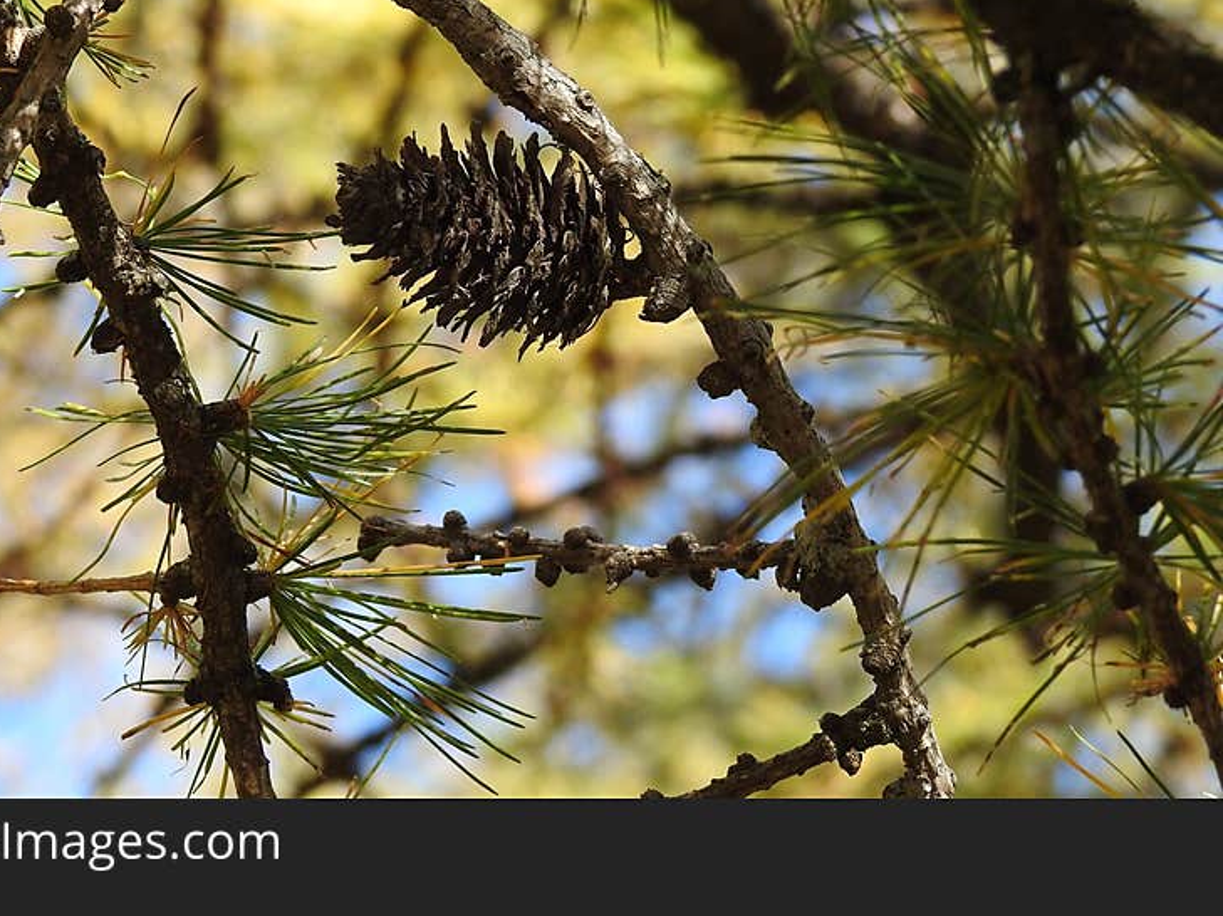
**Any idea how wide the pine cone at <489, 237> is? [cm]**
2.6

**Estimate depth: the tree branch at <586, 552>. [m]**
0.296

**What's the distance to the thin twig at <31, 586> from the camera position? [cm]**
31.1

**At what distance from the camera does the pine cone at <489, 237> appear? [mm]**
293

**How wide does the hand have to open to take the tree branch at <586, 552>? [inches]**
0.2

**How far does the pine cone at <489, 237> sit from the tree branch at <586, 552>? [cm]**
4.1

